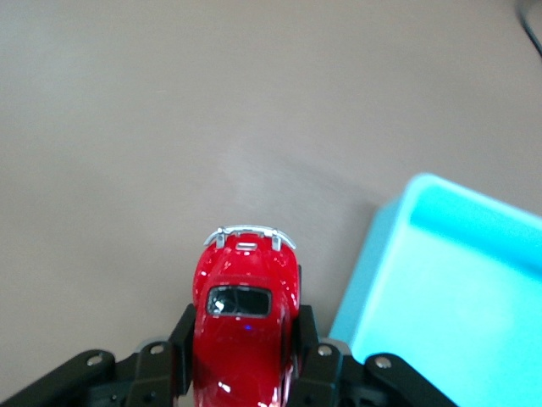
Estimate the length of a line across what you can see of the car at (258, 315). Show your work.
Physical span ≈ 4.1 cm
Opposite edges: (196, 315), (296, 315)
Span in pixels = 296 − 196 = 100 px
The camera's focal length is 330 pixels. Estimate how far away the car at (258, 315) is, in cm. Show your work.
Distance = focal length × physical span ÷ span in pixels = 330 × 4.1 ÷ 100 = 13.5 cm
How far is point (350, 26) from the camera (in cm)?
34.4
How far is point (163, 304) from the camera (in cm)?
31.1
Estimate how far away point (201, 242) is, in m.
0.318
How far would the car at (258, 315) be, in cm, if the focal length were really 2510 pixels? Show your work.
Distance = focal length × physical span ÷ span in pixels = 2510 × 4.1 ÷ 100 = 102.9 cm
